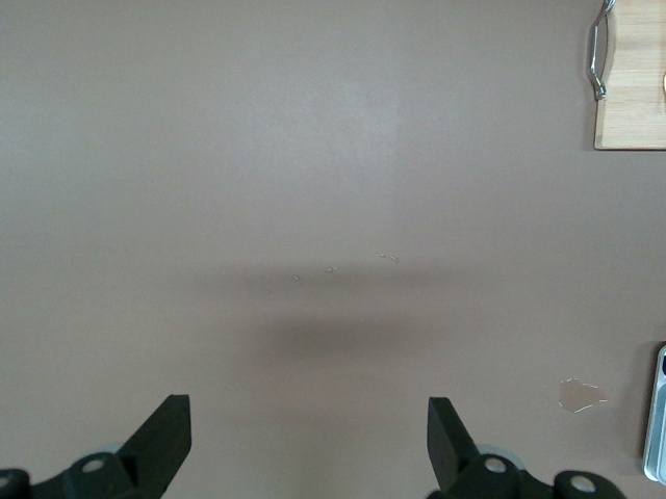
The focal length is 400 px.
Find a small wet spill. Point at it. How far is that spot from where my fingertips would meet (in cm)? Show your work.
Where the fingertips would meet: pixel (310, 406), depth: about 16.4 cm
Small wet spill: pixel (579, 395), depth: about 56.4 cm
Ahead = object depth - fingertip depth = 56.4 - 16.4 = 40.0 cm
Right of the fingertips: about 35.3 cm
Down from the fingertips: about 13.8 cm
Total distance = sqrt(ahead^2 + right^2 + down^2) = sqrt(40.0^2 + 35.3^2 + 13.8^2) = 55.1 cm
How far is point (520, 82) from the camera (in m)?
0.497
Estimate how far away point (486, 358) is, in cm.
55.7
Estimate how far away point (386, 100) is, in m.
0.503
